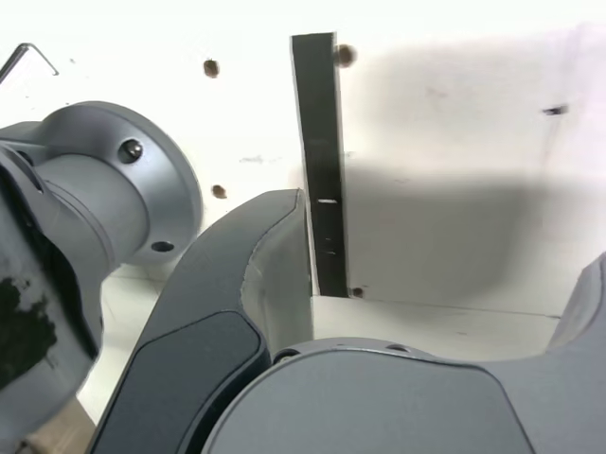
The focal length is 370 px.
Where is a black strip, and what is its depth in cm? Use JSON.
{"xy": [312, 49], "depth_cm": 16.2}
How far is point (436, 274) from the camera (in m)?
0.209
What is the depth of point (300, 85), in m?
0.171
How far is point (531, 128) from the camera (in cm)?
15.9
